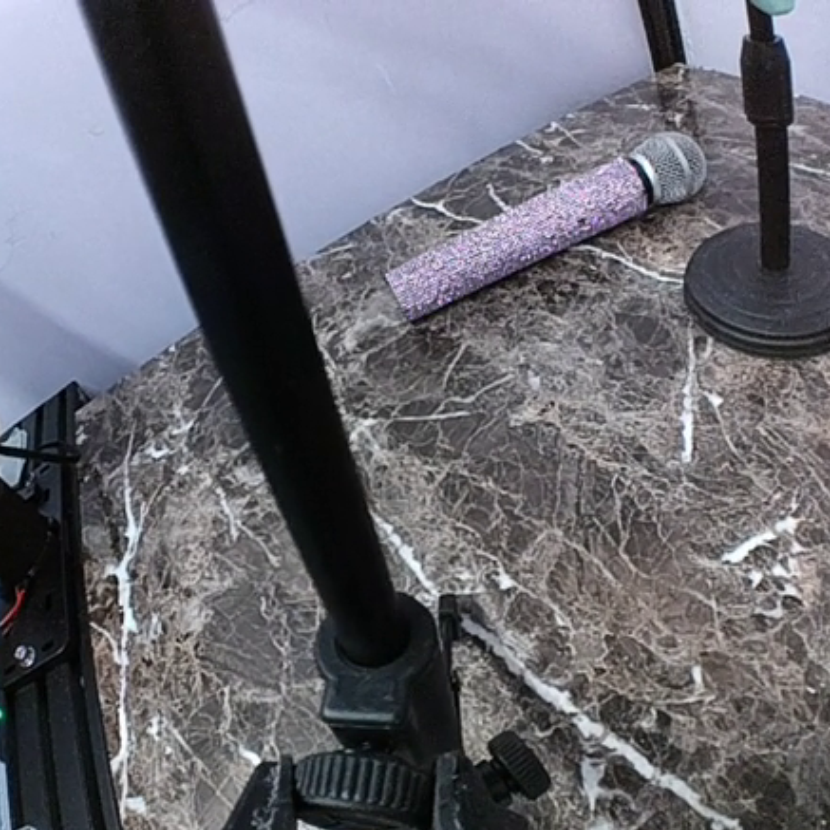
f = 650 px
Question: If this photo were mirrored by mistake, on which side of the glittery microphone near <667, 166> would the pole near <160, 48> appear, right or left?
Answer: Right

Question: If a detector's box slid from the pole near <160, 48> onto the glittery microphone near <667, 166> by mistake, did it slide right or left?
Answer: Right

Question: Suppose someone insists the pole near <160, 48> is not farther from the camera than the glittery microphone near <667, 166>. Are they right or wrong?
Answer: Right

